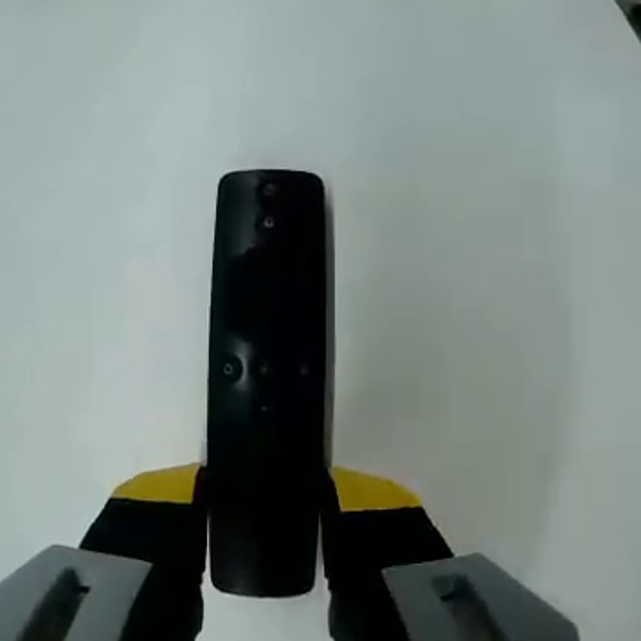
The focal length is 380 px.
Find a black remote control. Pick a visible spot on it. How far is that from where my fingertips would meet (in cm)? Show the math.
Where the fingertips would meet: at (261, 425), depth: about 12.4 cm
Black remote control: at (267, 478), depth: about 9.9 cm
Forward = object depth - fingertip depth = 9.9 - 12.4 = -2.5 cm
Right of the fingertips: about 0.2 cm
Down from the fingertips: about 0.7 cm
Straight-line distance = sqrt(forward^2 + right^2 + down^2) = sqrt((-2.5)^2 + 0.2^2 + 0.7^2) = 2.6 cm
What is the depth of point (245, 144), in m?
0.15
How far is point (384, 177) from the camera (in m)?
0.14
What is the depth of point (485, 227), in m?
0.14
